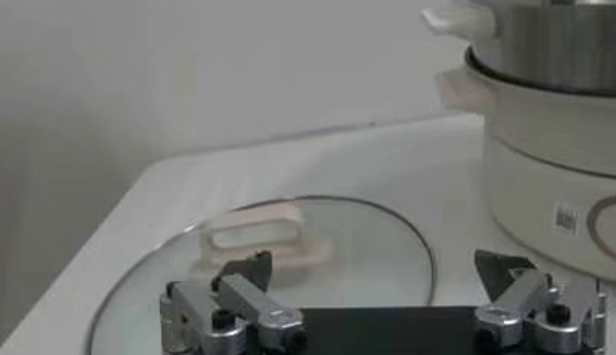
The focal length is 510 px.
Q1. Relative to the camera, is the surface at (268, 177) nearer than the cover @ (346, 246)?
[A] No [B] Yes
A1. A

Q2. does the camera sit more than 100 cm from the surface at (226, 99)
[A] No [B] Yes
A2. A

